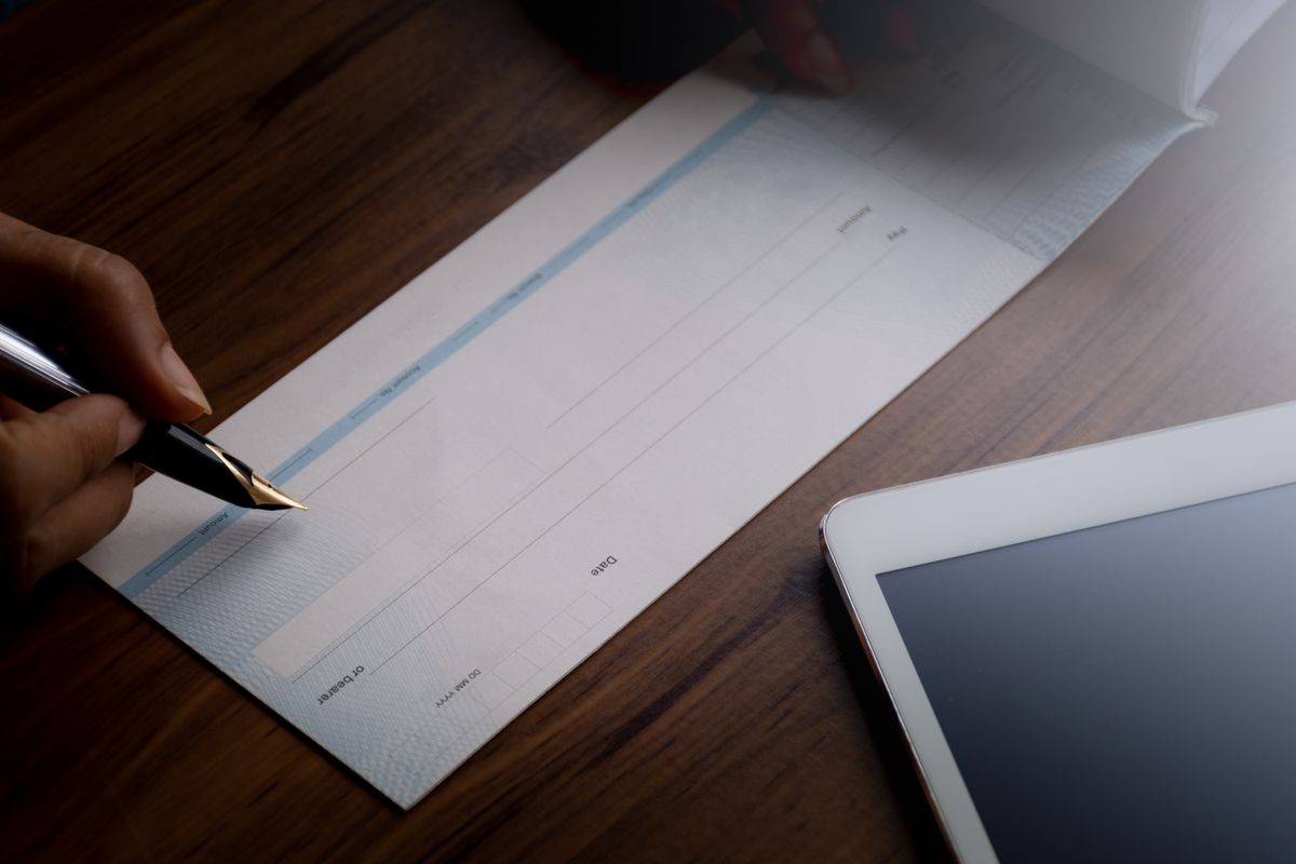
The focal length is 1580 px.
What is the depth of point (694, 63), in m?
0.356
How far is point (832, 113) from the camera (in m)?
0.345
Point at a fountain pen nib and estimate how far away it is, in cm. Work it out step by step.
Pixel: (257, 485)
Edges: (207, 447), (307, 509)
Apparent size = sqrt((307 - 207)^2 + (509 - 447)^2) = 118 px
Actual size: about 2.2 cm
Depth = focal length * actual size / apparent size = 1580 * 2.2 / 118 = 29.5 cm
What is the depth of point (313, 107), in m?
0.350
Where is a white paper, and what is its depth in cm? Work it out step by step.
Pixel: (616, 389)
Edges: (203, 653), (1090, 70)
Apparent size = sqrt((1090 - 203)^2 + (653 - 70)^2) = 1061 px
Actual size: about 21.0 cm
Depth = focal length * actual size / apparent size = 1580 * 21.0 / 1061 = 31.3 cm
